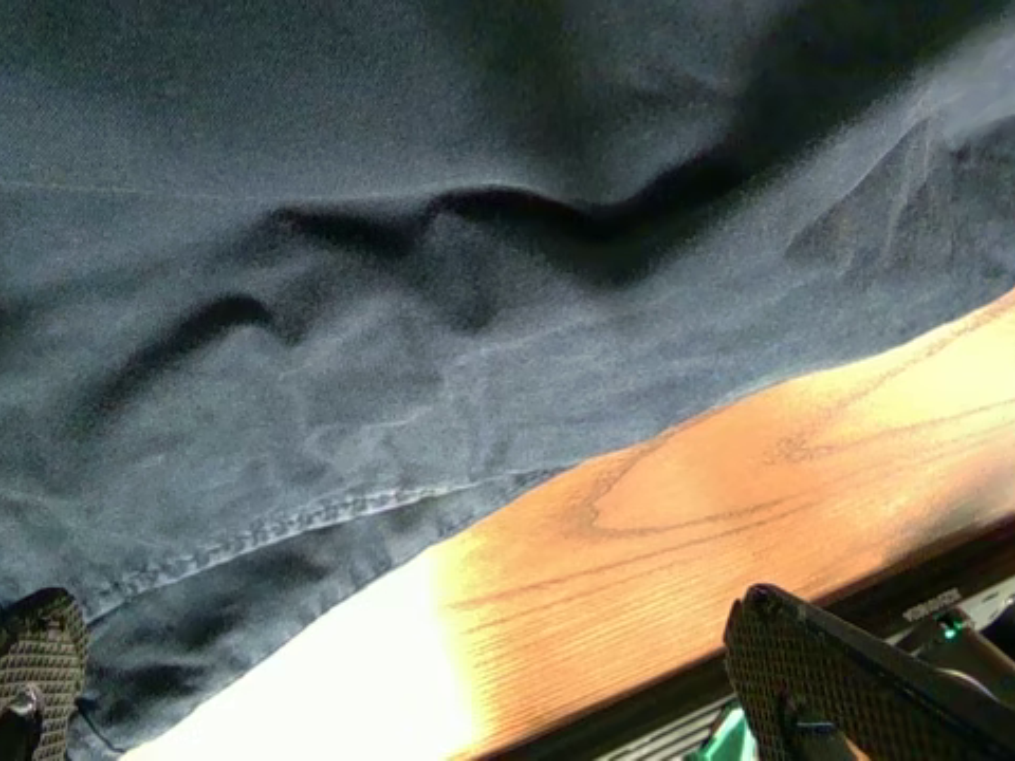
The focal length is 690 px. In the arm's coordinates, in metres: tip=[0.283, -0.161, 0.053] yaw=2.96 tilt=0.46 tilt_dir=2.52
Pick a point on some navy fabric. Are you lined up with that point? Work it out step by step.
Navy fabric: pixel (320, 275)
Going straight down, the gripper lands at: (285, 384)
Offset right in the image ≈ 0.009 m
Offset up in the image ≈ 0.022 m
Image right, in the arm's axes = (cos(yaw), sin(yaw)) = (cos(2.96), sin(2.96)) = (-0.984, 0.181)
Image up, in the arm's axes = (-sin(yaw), cos(yaw)) = (-0.181, -0.984)
Move = offset right * image right + offset up * image up = 0.009 * (-0.984, 0.181) + 0.022 * (-0.181, -0.984) = (-0.013, -0.020) m
Target = tip + move = (0.283, -0.161) + (-0.013, -0.020) = (0.270, -0.181) m
Distance to move = sqrt((-0.013)^2 + (-0.020)^2) = 0.024 m
Lined up (within 0.02 m)? 0.024 >= 0.02, so no
